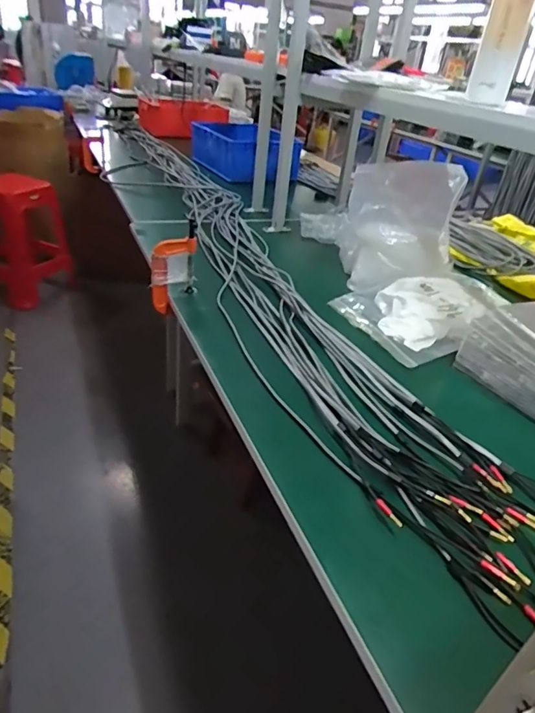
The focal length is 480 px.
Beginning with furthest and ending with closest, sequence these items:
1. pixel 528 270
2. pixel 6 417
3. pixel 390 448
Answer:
1. pixel 6 417
2. pixel 528 270
3. pixel 390 448

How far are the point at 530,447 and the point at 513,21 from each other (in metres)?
0.699

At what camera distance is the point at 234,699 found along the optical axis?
138.4 cm

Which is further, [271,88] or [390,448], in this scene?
[271,88]

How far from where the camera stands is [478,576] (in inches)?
21.12

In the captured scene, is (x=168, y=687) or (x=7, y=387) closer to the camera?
(x=168, y=687)

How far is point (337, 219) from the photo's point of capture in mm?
1495

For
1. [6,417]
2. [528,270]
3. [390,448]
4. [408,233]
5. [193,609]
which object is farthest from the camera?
[6,417]

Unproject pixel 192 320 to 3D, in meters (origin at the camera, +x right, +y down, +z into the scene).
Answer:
(-0.159, -0.076, 1.023)

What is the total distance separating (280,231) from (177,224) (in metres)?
0.351

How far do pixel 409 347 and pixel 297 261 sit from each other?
0.679m

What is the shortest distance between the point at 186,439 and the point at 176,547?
0.363 metres

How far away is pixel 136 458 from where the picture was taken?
1.819 m

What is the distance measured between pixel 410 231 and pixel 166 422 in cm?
114.6

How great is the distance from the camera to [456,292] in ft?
3.404

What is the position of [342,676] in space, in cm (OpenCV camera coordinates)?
(21.5, 91.9, 138.1)

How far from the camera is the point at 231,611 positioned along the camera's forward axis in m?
1.488

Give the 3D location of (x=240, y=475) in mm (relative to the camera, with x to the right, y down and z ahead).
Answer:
(-89, 395, 1599)

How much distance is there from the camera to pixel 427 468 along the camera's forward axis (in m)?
0.673

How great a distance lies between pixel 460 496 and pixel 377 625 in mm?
216

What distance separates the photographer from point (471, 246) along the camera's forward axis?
148.4 centimetres

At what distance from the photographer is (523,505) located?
63.8 centimetres
